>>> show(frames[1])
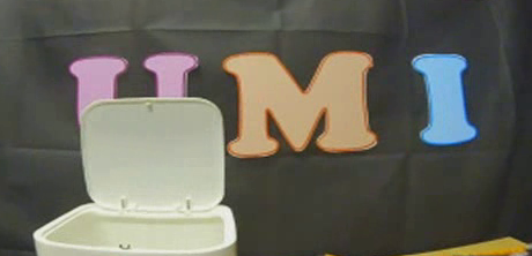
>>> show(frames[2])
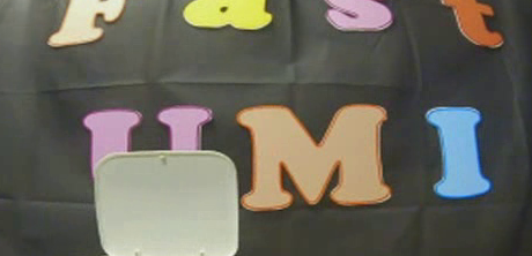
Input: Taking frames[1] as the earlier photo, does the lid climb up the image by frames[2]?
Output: no
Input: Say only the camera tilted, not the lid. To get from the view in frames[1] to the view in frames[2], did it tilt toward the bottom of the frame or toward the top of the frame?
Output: toward the top of the frame
